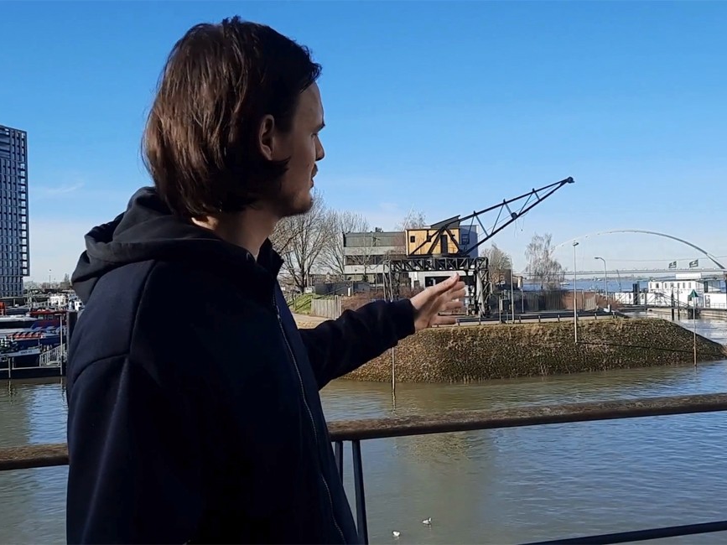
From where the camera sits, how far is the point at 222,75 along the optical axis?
0.99 meters

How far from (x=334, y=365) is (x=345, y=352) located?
5 centimetres

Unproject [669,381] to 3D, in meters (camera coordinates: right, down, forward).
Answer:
(10.74, 3.81, 23.08)

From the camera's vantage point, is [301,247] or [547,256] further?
[547,256]

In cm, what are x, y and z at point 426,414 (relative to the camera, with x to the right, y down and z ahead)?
(19, 42, 195)

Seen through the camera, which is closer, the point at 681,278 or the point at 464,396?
the point at 464,396

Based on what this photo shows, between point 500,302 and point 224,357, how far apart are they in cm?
3218

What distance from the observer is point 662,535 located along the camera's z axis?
1.82 m

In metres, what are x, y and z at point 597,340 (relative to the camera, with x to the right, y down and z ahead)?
(9.63, 2.81, 27.12)

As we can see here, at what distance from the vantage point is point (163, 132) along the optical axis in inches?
40.2

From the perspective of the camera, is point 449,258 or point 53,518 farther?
point 449,258

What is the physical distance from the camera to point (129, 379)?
0.83m

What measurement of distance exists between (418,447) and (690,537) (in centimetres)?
715

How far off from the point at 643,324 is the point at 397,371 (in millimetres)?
10925

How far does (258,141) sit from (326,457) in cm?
51

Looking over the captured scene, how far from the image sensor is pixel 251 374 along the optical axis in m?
0.91

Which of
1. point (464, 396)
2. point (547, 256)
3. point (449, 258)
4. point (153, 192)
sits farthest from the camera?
point (547, 256)

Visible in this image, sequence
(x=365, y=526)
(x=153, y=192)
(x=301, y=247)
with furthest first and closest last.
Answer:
(x=301, y=247) > (x=365, y=526) > (x=153, y=192)

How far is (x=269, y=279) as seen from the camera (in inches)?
40.7

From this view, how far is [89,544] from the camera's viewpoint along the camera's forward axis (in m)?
0.80

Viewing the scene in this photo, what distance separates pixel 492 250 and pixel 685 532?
207 feet

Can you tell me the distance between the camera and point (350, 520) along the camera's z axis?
3.64 feet

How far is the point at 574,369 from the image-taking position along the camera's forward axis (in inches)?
1035
